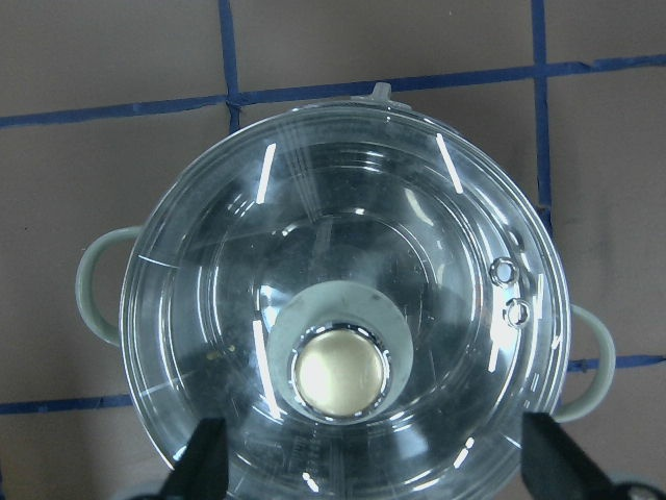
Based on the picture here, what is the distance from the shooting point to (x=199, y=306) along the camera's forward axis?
31.0cm

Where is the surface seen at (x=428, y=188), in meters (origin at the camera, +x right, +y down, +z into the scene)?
(0.055, -0.036, 0.298)

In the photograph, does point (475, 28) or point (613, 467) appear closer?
point (475, 28)

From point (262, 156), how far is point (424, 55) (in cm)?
18.0

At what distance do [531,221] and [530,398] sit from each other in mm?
99

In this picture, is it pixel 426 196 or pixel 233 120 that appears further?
pixel 233 120

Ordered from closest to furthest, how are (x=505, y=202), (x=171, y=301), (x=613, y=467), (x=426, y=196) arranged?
(x=505, y=202) → (x=171, y=301) → (x=426, y=196) → (x=613, y=467)

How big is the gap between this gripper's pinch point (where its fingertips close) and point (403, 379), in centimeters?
6.9

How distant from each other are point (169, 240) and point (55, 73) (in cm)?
21.6

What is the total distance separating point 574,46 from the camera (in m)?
0.369

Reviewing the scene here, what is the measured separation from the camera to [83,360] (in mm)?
405

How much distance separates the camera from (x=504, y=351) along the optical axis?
0.286 metres

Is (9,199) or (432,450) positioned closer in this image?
(432,450)

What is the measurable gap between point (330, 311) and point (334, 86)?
0.715 feet

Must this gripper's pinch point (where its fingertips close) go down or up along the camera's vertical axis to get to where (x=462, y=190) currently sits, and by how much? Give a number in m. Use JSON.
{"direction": "up", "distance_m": 0.091}

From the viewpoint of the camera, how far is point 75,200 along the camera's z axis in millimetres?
390

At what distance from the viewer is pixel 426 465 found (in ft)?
0.941

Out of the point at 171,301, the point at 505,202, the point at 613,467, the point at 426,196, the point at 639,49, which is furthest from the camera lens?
the point at 613,467

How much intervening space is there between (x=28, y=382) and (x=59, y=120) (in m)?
0.222

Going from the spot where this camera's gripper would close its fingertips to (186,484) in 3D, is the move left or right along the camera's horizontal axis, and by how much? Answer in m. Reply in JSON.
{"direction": "left", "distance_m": 0.046}

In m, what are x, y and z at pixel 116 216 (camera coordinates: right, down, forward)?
(-0.181, -0.025, 0.391)

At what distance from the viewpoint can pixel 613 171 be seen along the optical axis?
0.379 meters

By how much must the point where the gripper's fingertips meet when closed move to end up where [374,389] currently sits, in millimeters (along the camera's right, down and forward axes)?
(4, 0, 43)

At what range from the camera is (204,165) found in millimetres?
254

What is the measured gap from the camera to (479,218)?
0.916 ft

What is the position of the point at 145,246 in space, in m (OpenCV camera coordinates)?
(-0.105, 0.000, 0.259)

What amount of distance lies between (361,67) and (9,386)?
1.303ft
